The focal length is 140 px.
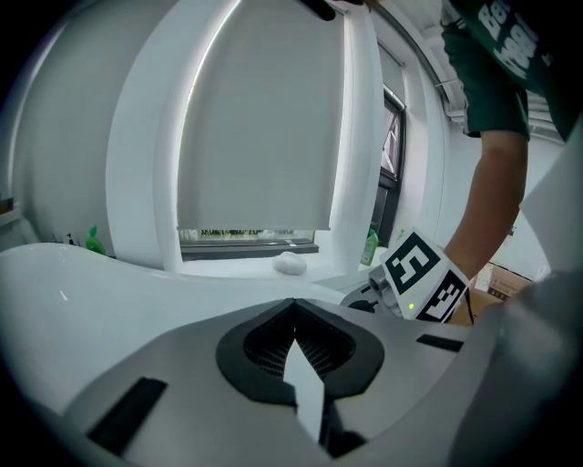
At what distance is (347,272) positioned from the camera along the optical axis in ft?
2.241

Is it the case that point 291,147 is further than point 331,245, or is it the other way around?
point 331,245

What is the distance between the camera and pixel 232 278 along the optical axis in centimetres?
37.8

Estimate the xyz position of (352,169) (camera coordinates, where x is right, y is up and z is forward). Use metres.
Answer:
(0.299, 0.321, 0.616)

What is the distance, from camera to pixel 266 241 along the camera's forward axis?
0.871m

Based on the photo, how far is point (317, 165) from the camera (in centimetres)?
62.7

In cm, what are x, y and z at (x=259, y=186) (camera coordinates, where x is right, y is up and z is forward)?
(-13.8, 20.0, 55.7)

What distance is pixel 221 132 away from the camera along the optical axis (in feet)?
1.441

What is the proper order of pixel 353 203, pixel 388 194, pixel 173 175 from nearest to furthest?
pixel 173 175
pixel 353 203
pixel 388 194

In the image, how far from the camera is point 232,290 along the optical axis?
364mm

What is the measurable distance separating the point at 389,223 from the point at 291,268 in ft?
3.596

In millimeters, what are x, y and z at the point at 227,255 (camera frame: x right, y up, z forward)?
(-327, -112, 658)

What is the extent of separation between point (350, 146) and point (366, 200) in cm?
29.7

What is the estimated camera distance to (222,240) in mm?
773

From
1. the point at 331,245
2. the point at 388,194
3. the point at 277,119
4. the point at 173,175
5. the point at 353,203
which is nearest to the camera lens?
the point at 173,175

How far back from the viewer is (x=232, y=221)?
556 mm

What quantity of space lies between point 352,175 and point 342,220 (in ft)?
0.765

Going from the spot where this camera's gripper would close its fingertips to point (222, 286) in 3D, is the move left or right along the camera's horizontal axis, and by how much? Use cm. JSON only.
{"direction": "left", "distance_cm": 20.3}

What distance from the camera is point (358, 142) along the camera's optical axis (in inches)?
22.06

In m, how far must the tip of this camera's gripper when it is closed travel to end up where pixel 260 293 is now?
0.325

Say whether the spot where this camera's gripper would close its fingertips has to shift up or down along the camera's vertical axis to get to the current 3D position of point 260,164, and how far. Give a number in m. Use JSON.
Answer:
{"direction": "up", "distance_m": 0.343}

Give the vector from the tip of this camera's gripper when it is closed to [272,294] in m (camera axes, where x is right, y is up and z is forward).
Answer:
(-0.066, -0.131, 0.290)

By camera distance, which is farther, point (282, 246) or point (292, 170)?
point (282, 246)

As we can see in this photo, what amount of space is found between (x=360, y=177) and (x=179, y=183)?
77.8cm

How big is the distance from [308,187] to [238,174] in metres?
0.325

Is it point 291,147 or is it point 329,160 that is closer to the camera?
point 291,147

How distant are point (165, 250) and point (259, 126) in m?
0.601
